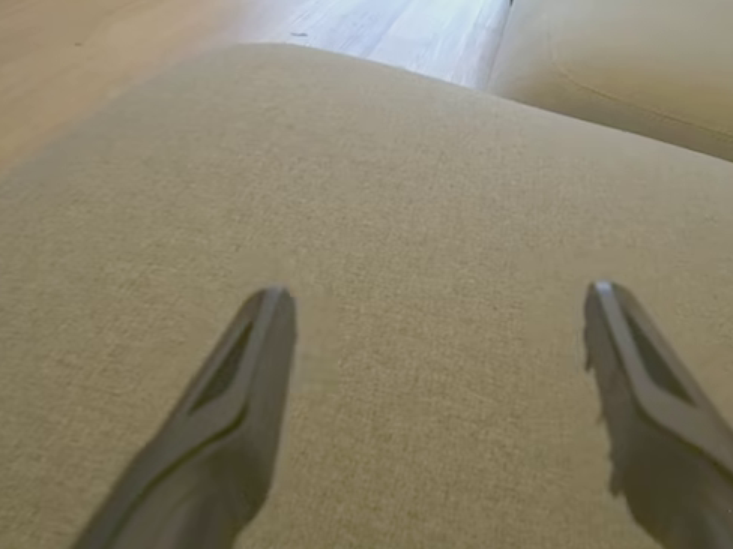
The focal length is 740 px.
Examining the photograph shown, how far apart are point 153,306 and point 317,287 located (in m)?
0.060

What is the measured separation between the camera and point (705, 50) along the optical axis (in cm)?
75.6

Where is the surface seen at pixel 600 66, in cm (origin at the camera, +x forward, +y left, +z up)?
(70.2, -23.1, 20.6)

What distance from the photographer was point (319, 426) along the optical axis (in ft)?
0.780

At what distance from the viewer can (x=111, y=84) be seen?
1199 millimetres

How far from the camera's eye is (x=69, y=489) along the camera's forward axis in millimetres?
212

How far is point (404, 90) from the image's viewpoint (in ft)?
1.558

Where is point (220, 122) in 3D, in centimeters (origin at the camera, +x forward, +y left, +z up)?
(39.4, 7.6, 8.1)

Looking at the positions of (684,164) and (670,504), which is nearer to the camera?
(670,504)

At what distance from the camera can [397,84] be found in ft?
1.585

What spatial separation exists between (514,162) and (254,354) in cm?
33.7

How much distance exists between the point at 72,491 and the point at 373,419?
0.293ft

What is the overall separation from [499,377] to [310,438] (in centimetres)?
7.4

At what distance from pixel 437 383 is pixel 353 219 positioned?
100mm

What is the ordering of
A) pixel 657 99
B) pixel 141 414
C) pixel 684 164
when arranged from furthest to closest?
pixel 657 99 > pixel 684 164 > pixel 141 414

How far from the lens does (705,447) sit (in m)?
0.072

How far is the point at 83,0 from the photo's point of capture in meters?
1.439

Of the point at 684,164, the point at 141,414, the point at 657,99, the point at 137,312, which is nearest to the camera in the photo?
the point at 141,414

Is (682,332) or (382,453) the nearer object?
(382,453)

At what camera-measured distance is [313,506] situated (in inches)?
8.53

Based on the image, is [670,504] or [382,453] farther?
[382,453]

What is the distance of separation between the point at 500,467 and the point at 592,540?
3.5 centimetres

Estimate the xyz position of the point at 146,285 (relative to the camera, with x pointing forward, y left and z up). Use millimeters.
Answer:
(279, 80, -4)
